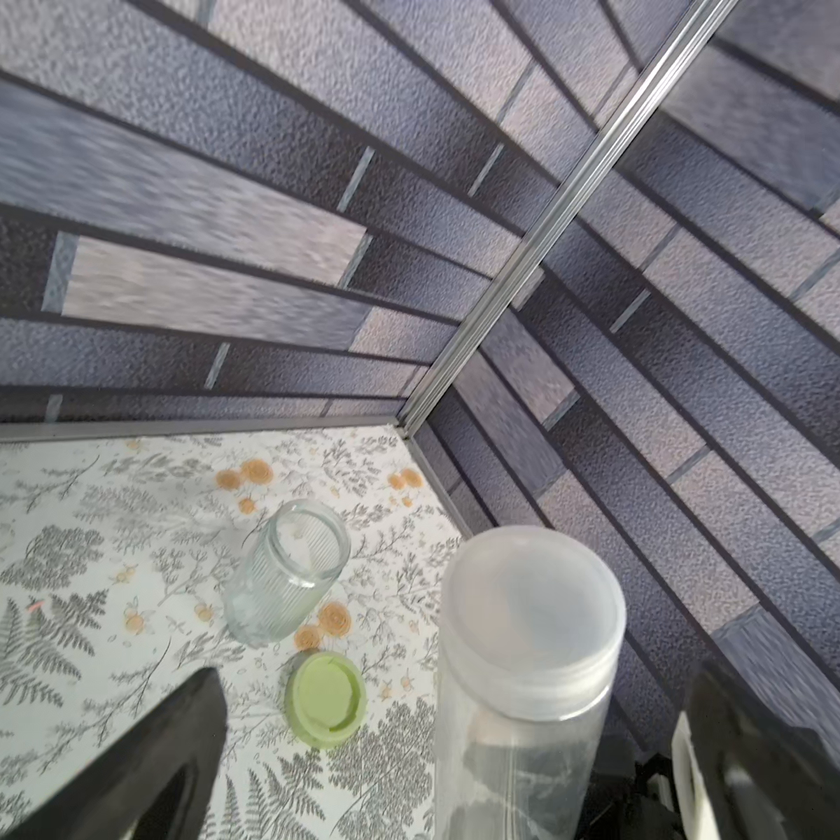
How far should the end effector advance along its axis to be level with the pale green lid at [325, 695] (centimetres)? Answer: 23.7
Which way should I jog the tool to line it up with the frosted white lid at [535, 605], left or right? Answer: right
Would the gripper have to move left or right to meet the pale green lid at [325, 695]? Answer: left
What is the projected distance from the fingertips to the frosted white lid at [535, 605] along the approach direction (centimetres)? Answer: 3.6
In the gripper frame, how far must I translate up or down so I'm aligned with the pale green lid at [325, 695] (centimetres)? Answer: 35.2 down
